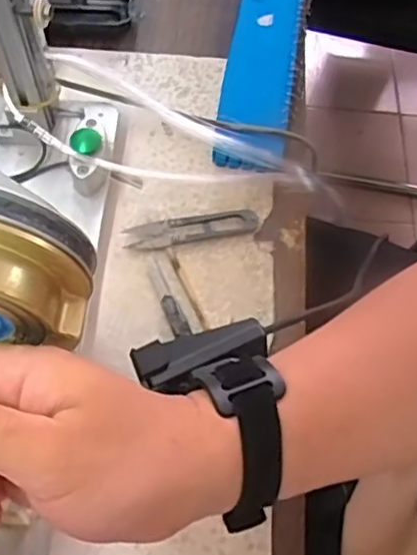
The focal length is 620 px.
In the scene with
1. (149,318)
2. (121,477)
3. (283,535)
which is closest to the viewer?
(121,477)

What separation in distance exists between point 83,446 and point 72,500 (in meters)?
0.020

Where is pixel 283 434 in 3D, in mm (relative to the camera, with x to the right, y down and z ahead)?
(36, 73, 312)

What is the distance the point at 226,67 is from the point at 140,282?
0.234 metres

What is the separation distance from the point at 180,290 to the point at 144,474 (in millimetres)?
209

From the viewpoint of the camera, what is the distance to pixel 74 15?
581 mm

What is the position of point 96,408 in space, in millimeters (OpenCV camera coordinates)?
(-46, 52, 271)

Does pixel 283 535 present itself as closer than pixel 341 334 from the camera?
No

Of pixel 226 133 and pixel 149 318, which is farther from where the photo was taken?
pixel 226 133

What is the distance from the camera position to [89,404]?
27.2cm

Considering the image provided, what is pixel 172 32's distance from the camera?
579 millimetres

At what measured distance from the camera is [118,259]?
47.3 cm

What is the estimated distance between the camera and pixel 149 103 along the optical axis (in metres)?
0.507

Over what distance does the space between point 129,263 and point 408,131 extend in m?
1.117

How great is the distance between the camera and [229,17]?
59.6 cm

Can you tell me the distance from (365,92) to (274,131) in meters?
1.022

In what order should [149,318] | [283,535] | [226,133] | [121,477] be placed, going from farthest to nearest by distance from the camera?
[226,133]
[149,318]
[283,535]
[121,477]

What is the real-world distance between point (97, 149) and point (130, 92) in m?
0.071

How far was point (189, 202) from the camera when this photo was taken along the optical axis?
500 mm

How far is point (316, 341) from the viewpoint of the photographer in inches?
13.45

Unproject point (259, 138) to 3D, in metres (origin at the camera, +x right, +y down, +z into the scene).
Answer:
(0.043, -0.117, 0.507)

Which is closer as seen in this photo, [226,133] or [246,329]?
[246,329]

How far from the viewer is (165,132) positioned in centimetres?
52.6
